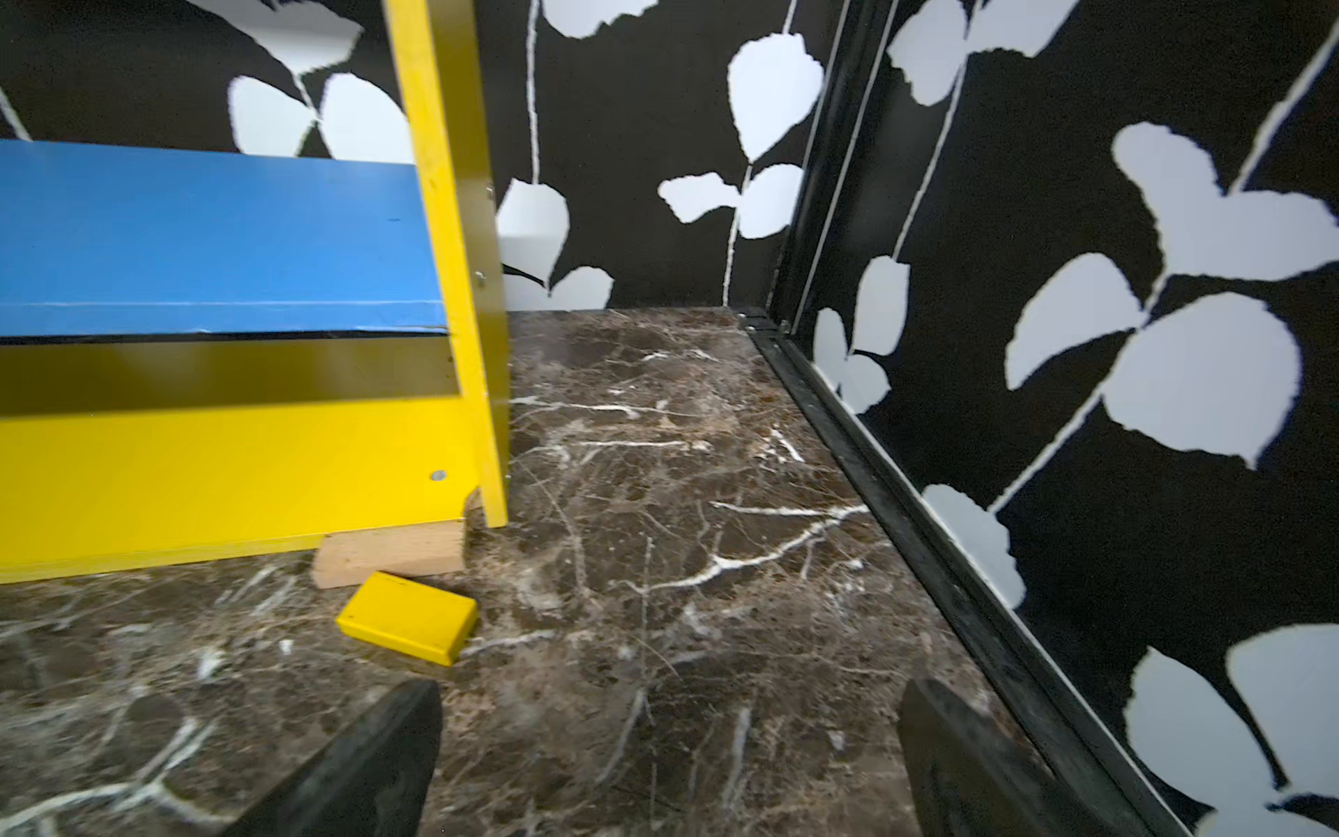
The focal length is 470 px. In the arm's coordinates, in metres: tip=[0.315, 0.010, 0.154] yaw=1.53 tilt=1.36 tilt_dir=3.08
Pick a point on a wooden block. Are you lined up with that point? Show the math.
Wooden block: pixel (391, 555)
Going straight down, the gripper lands: below the picture
Error right in the picture ≈ -0.141 m
Error up in the picture ≈ 0.118 m
Picture right, in the arm's axes = (cos(yaw), sin(yaw)) = (cos(1.53), sin(1.53)) = (0.041, 0.999)
Picture up, in the arm's axes = (-sin(yaw), cos(yaw)) = (-0.999, 0.041)
Move = error right × picture right + error up × picture up = -0.141 × (0.041, 0.999) + 0.118 × (-0.999, 0.041) = (-0.124, -0.136) m
New position = tip + move = (0.315, 0.010) + (-0.124, -0.136) = (0.191, -0.126) m
Length of the move = √((-0.124)² + (-0.136)²) = 0.184 m
Lined up (within 0.02 m)? 0.184 ≥ 0.02, so no
